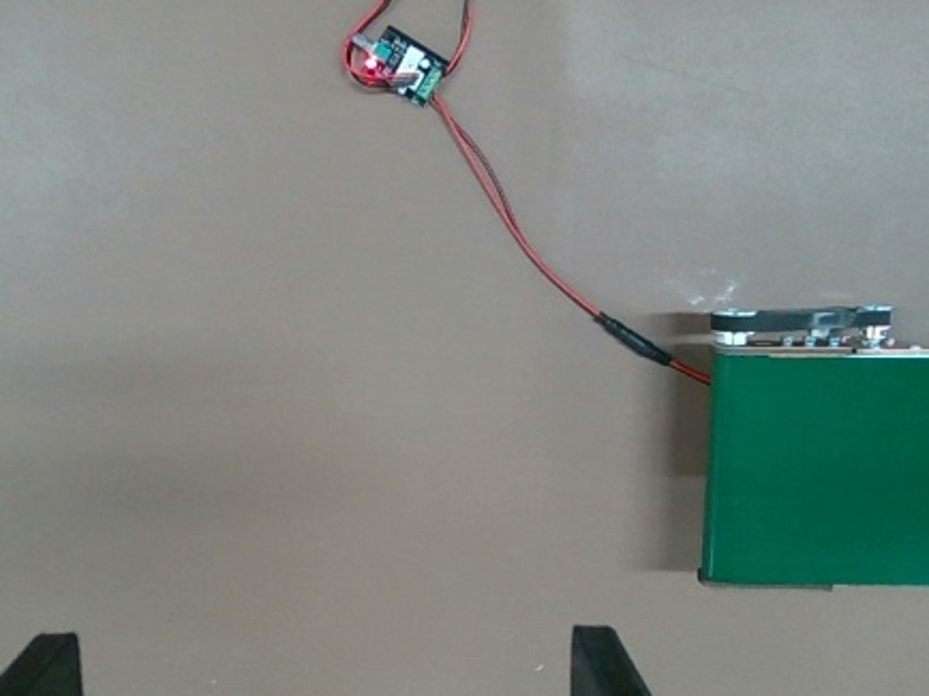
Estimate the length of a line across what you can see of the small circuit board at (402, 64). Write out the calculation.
Physical size ~ 5.3 cm
Endpoints: (368, 44), (436, 85)
Apparent size = sqrt((436 - 368)**2 + (85 - 44)**2) = 79 px
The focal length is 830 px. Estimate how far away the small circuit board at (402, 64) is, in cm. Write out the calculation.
Depth = focal length * physical size / apparent size = 830 * 5.3 / 79 = 55.7 cm
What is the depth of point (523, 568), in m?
0.610
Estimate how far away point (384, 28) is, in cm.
56.2
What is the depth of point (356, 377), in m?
0.597
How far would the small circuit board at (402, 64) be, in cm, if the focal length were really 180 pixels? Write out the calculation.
Depth = focal length * physical size / apparent size = 180 * 5.3 / 79 = 12.1 cm
